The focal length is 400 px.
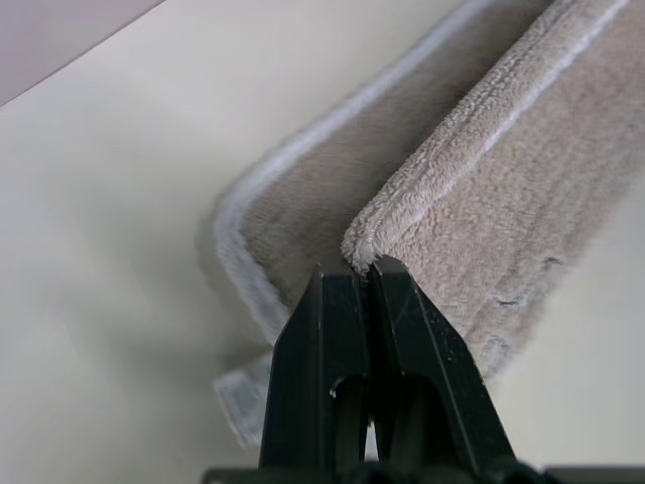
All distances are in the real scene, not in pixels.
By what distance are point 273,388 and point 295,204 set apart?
3.29 inches

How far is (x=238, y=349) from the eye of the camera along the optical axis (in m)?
0.13

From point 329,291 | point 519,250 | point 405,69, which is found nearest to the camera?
point 329,291

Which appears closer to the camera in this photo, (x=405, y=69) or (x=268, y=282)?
(x=268, y=282)

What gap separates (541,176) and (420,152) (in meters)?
0.05

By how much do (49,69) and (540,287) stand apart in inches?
8.80

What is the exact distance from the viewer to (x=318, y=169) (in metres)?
0.14

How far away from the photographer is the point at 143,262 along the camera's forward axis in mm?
146

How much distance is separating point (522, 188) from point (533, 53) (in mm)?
40

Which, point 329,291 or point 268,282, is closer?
point 329,291

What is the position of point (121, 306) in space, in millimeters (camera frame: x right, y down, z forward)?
(-70, 22, 140)

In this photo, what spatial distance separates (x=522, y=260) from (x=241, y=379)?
3.75 inches

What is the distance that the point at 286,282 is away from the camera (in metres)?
0.13

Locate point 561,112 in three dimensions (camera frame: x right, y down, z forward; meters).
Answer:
(0.082, -0.044, 0.134)

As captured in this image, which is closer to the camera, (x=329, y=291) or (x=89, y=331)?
(x=329, y=291)

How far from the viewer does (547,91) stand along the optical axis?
0.437 feet

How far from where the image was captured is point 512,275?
0.391ft

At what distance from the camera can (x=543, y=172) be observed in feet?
0.42

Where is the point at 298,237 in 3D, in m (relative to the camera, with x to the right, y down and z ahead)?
(-0.007, -0.002, 0.128)

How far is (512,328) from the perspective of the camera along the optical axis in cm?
11.8

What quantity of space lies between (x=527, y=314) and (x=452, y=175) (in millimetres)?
51

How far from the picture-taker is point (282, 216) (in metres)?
0.14

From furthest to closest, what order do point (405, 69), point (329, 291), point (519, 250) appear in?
point (405, 69) > point (519, 250) > point (329, 291)
